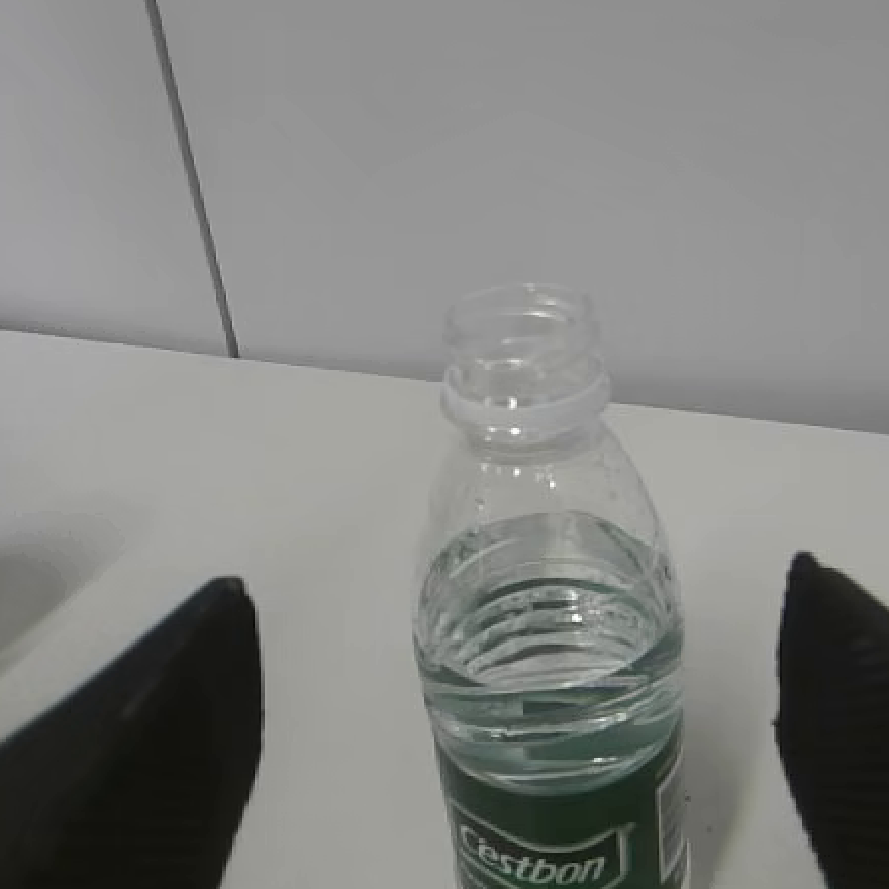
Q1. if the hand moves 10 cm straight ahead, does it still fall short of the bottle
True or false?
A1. False

